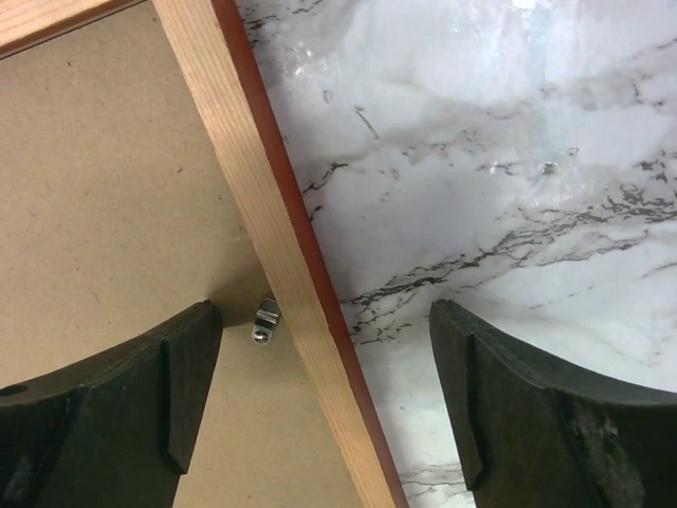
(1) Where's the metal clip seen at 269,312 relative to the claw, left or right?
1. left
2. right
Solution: 1
